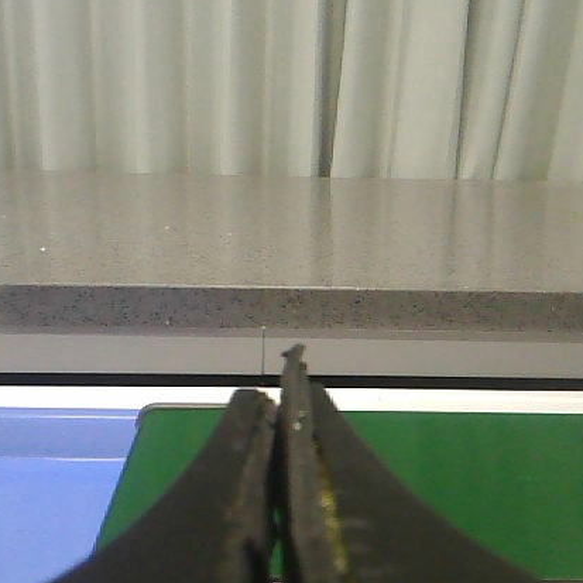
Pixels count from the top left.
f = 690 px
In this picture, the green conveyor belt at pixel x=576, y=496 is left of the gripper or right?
That's right.
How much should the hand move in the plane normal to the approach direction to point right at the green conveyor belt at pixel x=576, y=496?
Move 16 cm to the right and 16 cm down.
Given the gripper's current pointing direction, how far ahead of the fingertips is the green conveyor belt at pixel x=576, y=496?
20 cm or so.
